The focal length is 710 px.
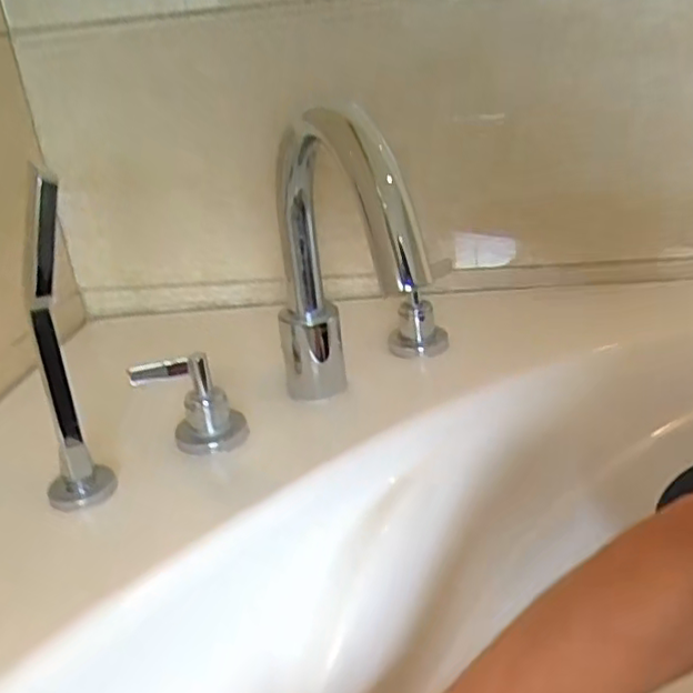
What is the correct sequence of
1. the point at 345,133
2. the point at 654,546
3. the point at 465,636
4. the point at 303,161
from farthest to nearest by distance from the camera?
1. the point at 465,636
2. the point at 303,161
3. the point at 345,133
4. the point at 654,546

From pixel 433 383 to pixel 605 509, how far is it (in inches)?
7.74

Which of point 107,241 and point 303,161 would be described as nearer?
point 303,161

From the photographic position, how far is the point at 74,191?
80.7 cm

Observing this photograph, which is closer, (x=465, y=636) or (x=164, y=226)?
(x=465, y=636)

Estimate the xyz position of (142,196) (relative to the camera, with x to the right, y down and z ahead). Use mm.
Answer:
(-235, -174, 822)

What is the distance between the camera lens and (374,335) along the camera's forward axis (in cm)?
70.2

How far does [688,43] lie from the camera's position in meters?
0.702

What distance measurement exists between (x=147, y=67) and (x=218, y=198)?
0.163m

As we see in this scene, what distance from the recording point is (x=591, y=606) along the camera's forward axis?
0.384 m

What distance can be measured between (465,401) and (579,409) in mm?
113

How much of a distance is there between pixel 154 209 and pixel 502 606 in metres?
0.569

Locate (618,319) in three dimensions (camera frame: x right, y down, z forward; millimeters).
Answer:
(322, -32, 844)

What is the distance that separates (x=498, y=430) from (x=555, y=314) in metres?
0.271

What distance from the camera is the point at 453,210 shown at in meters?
0.827

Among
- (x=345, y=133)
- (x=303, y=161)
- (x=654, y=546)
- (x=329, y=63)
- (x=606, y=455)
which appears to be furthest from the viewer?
(x=329, y=63)

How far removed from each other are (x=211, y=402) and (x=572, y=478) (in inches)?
13.12

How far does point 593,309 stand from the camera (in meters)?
0.834

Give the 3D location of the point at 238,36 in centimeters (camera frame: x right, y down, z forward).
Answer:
(-11.7, -33.5, 76.8)

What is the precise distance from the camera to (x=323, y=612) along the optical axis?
550 millimetres

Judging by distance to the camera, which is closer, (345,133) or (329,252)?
(345,133)

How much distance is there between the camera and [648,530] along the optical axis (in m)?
0.383

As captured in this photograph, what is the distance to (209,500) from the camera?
22.19 inches
